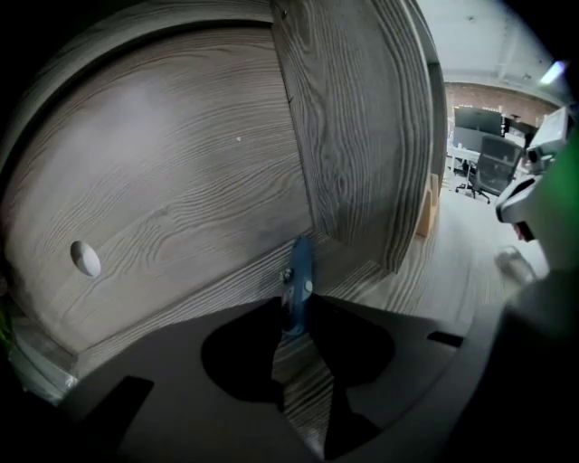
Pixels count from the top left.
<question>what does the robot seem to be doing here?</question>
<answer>it seems to be picking up or placing a small blue item in a wooden shelf compartment.</answer>
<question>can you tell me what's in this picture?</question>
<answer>a wide-angle view from a gripper inside a grey wood-grain shelf unit, with a small blue item between its dark fingers and an office with a desk and chair off to the right.</answer>
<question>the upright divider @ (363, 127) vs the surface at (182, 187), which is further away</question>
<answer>Of the upright divider @ (363, 127) and the surface at (182, 187), the one farther from the camera is the surface at (182, 187).</answer>
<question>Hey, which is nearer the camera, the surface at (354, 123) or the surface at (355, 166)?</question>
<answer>Between the surface at (354, 123) and the surface at (355, 166), the lens is nearest to the surface at (354, 123).</answer>
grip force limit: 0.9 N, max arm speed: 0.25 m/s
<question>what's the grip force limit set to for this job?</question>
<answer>0.9 N</answer>
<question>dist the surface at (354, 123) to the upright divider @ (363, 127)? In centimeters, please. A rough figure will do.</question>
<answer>The straight-line distance between the surface at (354, 123) and the upright divider @ (363, 127) is 1 cm.</answer>
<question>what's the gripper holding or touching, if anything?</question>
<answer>a small blue item, seemingly between its fingertips</answer>
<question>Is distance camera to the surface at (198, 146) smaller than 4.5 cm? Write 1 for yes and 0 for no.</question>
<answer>0</answer>
